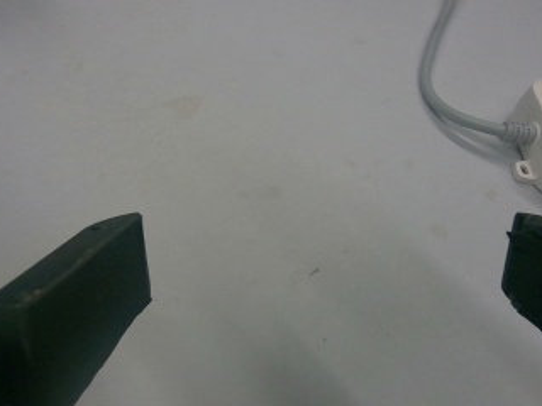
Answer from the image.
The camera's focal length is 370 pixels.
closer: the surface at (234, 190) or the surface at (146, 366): The surface at (146, 366).
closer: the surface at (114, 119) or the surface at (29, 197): The surface at (29, 197).
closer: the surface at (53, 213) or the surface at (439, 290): The surface at (439, 290).
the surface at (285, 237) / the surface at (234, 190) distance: 4.1 cm.
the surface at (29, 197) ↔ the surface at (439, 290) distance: 21.7 cm.
